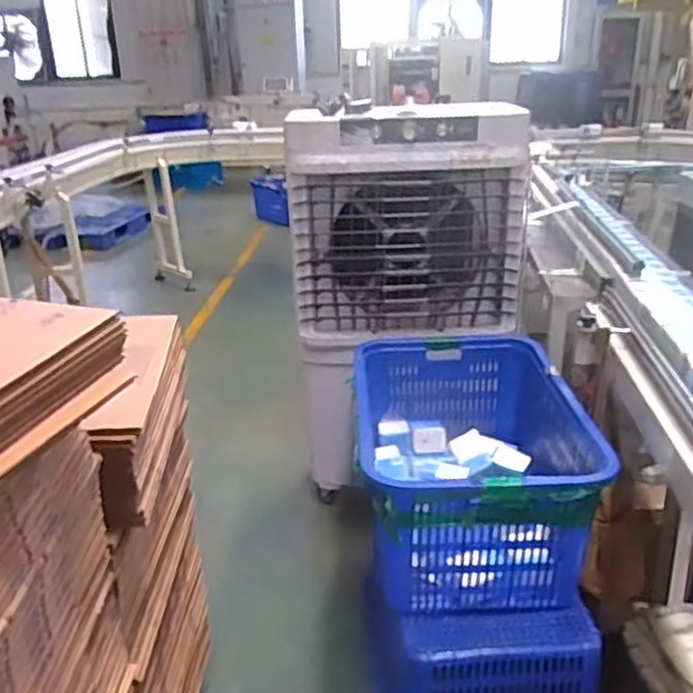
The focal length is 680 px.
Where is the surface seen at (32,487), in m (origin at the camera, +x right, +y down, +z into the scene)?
(-0.336, 0.151, 0.731)

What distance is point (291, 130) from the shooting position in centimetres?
185.8

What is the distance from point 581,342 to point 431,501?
1.702 ft

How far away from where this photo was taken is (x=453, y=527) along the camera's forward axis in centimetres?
131.8

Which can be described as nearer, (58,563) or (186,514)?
(58,563)

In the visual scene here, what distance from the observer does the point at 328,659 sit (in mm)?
1760

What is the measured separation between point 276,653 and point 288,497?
2.588 ft

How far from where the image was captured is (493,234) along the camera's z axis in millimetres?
1962

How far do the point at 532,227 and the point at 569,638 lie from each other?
4.618ft

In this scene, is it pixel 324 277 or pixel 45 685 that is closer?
pixel 45 685

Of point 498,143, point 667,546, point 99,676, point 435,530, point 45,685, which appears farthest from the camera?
point 498,143

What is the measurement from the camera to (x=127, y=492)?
957 mm

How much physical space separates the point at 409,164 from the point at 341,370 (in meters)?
0.702

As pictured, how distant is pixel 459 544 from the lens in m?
1.342

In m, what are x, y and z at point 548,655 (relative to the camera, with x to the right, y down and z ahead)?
(0.401, 0.614, 1.356)

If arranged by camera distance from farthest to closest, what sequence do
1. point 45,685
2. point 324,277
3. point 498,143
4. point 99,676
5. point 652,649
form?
point 324,277 → point 498,143 → point 652,649 → point 99,676 → point 45,685

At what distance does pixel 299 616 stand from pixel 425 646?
0.599 meters

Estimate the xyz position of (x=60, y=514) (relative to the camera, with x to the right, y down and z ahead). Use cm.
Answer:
(-32.6, 19.2, 77.9)

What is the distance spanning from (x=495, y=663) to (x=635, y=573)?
0.354 m

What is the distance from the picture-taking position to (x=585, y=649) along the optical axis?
53.56 inches

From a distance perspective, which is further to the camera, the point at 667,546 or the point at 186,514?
the point at 667,546

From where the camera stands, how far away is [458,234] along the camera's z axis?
6.512 feet

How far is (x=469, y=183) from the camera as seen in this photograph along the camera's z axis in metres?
1.910
